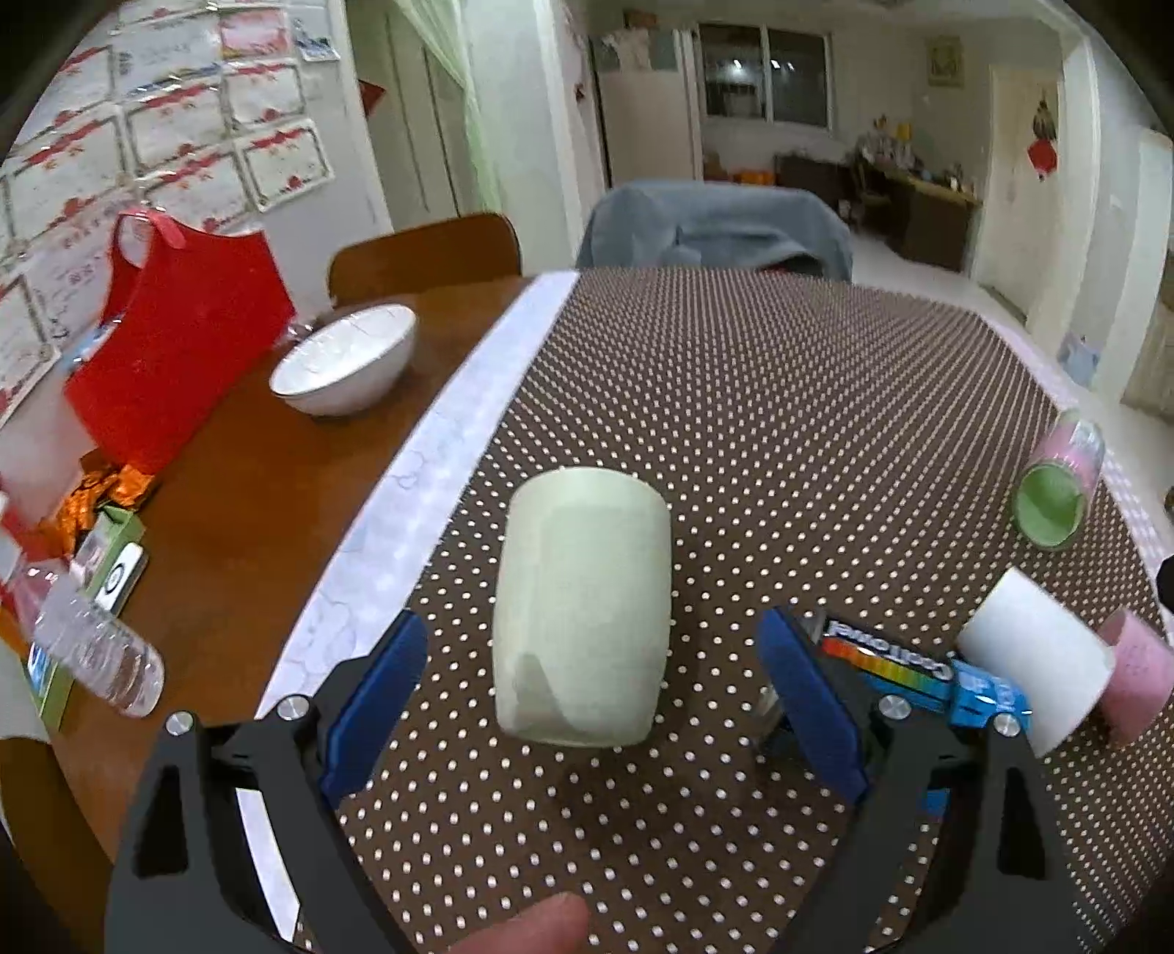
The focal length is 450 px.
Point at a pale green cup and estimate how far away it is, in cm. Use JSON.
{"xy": [584, 606], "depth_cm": 15.8}
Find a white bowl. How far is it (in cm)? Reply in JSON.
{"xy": [345, 360], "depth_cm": 44.6}
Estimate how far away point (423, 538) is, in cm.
27.6
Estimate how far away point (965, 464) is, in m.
0.27
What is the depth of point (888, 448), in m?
0.29
